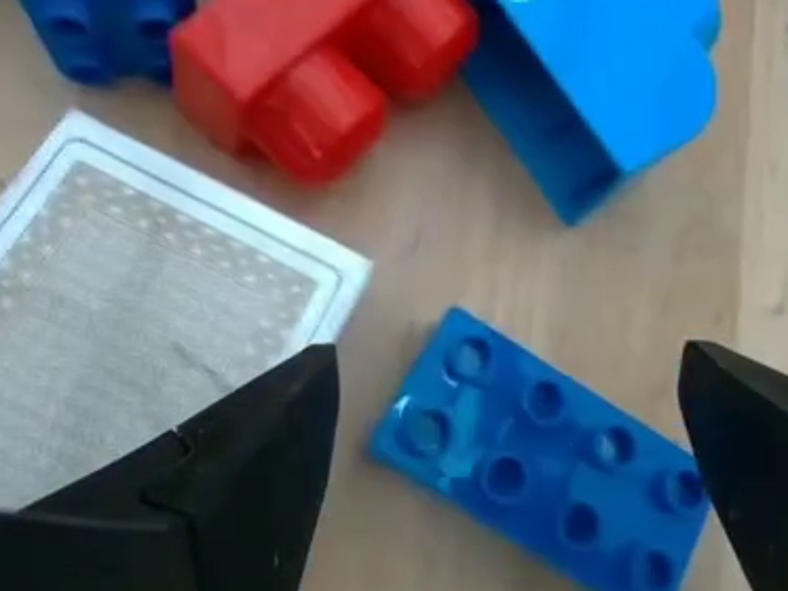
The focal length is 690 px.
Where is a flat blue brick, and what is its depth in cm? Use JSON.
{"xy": [543, 461], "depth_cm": 13.2}
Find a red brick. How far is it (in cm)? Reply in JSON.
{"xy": [322, 47], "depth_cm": 13.7}
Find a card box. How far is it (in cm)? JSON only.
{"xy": [81, 334], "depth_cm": 11.9}
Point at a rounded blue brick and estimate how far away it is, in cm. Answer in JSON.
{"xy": [586, 47], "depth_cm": 14.5}
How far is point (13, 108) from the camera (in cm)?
14.6
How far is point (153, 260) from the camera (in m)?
0.125
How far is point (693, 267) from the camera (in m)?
0.171
